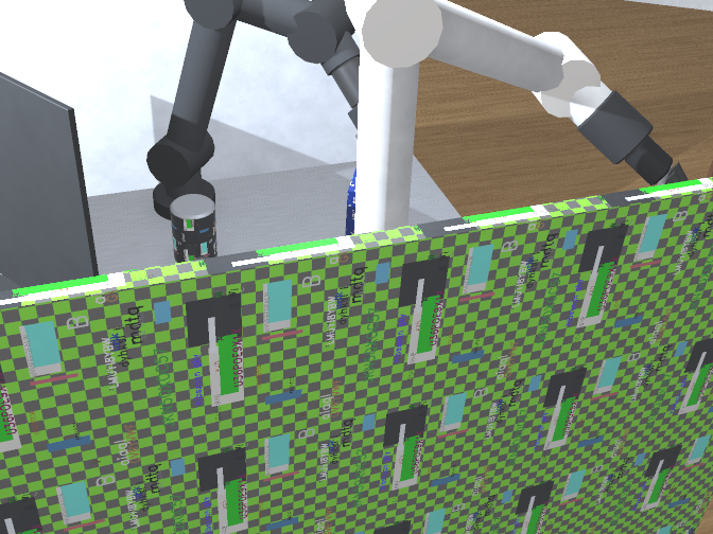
Question: So how far is pixel (47, 75) from the can seen at (193, 228)?
Answer: 51 cm

Question: So how far is pixel (184, 225) from pixel (578, 306)?
Answer: 83 cm

Question: So how far is pixel (212, 522) from pixel (2, 69)?
Answer: 119 cm

Question: So how far is pixel (528, 303) from pixel (283, 45)?
Answer: 121 cm

Question: Nearer to camera: pixel (47, 75), or the can seen at (193, 228)?
Answer: The can seen at (193, 228)

Question: whats closer to the camera pixel (528, 303) or pixel (2, 69)
Answer: Pixel (528, 303)

